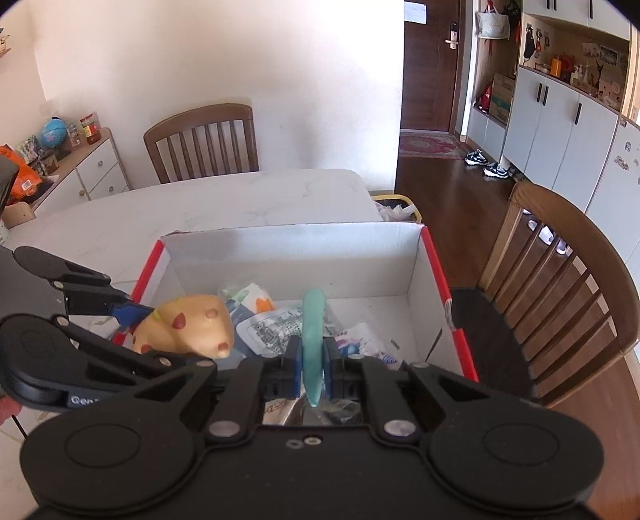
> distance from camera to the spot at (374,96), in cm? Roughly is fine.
102 cm.
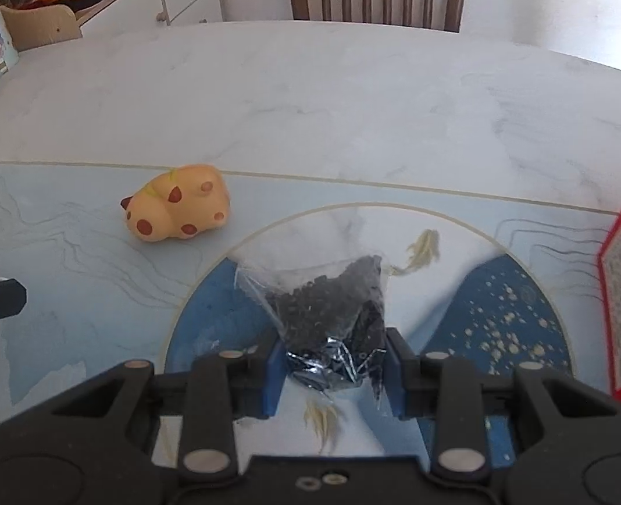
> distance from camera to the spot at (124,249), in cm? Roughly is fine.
30 cm.
